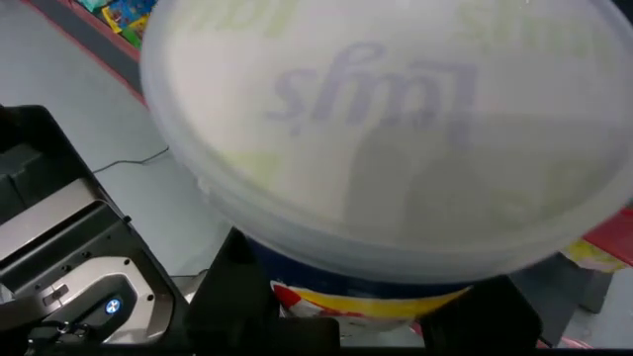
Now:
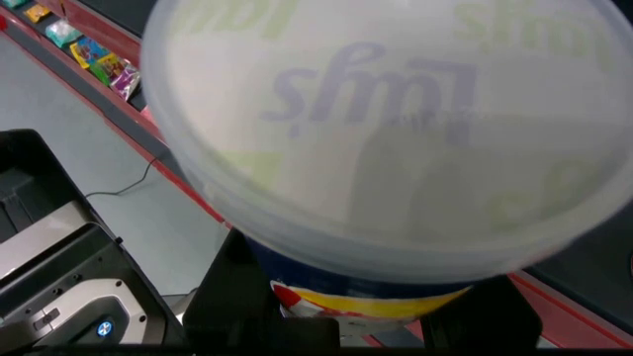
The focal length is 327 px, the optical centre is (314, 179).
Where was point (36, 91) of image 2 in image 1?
[61, 61]
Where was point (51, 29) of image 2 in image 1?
out of view
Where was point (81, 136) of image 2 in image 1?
[105, 106]
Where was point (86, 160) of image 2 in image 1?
[111, 130]
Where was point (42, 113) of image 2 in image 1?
[67, 82]
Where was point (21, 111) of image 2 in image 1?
[47, 80]
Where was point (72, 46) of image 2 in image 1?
[104, 10]
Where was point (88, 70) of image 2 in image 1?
[120, 35]
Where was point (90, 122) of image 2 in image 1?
[114, 92]
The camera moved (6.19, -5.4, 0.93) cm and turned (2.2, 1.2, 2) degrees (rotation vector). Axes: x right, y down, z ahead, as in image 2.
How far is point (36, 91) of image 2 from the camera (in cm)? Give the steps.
Same point in image 1: (61, 61)
Lens distortion: small
With the camera's turn undone = (61, 61) rotated by (-2.2, -1.2, -2) degrees = (49, 82)
Disparity in x = 49 - 36 = 13 px
Pixels from centre = 49 - 314 = -265 px
Depth = (focal length * move right - pixels from centre * move ahead) / disparity = (327 * 6.19 - (-265) * 0.93) / 13 = (2024.13 - (-246.45)) / 13 = 2270.58 / 13 = 174.7 cm
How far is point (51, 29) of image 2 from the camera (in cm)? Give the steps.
Same point in image 1: out of view, so can't triangulate
Estimated depth: about 115.1 cm
